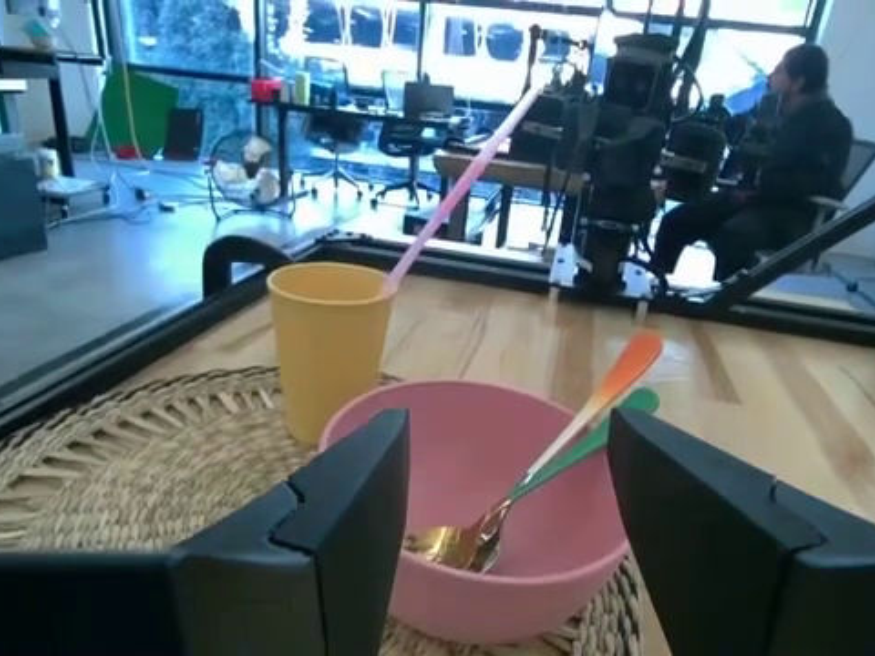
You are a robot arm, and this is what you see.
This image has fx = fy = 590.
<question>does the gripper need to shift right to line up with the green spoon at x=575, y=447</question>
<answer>Yes</answer>
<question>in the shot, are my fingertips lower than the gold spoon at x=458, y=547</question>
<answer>No</answer>
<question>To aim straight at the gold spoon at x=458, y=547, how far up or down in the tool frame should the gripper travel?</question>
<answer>0.135 metres down</answer>
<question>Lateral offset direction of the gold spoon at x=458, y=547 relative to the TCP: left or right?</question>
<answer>Left</answer>
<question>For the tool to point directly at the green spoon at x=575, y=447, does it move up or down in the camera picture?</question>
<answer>Down</answer>
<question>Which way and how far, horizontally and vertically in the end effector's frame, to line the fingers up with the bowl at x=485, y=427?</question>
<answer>0.004 metres right, 0.110 metres down</answer>
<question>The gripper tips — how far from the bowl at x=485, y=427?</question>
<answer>Approx. 0.231 metres</answer>
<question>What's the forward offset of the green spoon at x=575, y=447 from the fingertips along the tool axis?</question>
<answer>Approx. 0.168 metres</answer>
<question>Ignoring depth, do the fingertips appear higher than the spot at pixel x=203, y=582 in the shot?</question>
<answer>Yes</answer>
